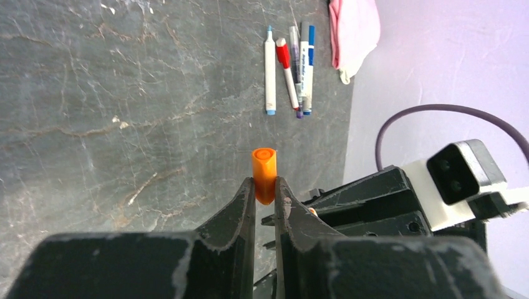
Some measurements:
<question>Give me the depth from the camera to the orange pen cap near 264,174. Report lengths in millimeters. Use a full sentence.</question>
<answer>The distance from the camera to the orange pen cap near 264,174 is 132mm.</answer>
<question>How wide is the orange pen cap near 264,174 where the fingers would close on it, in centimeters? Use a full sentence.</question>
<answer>The width of the orange pen cap near 264,174 is 1.2cm.</answer>
